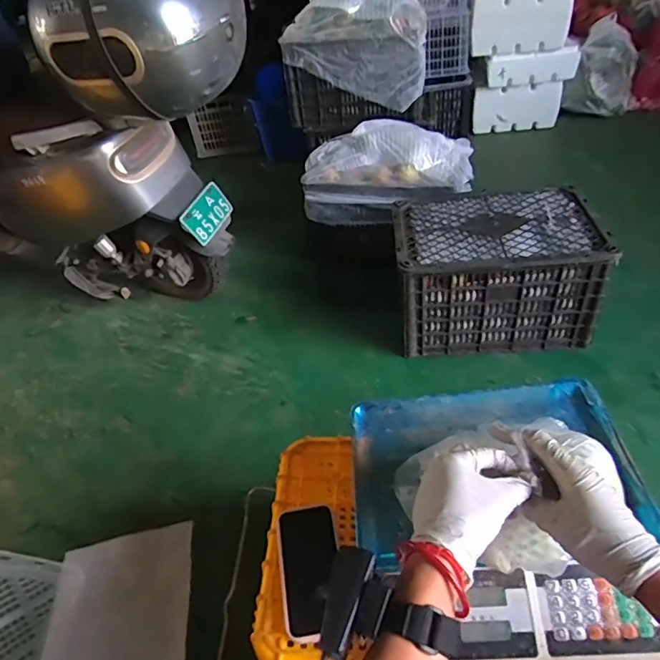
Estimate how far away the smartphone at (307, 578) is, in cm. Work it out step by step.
Edge pixels: (303, 508), (315, 643)
Actual size across the view: about 17.5 cm
Apparent size = sqrt((315 - 303)^2 + (643 - 508)^2) = 136 px
Focal length: about 500 px
Distance = focal length * actual size / apparent size = 500 * 17.5 / 136 = 64.3 cm
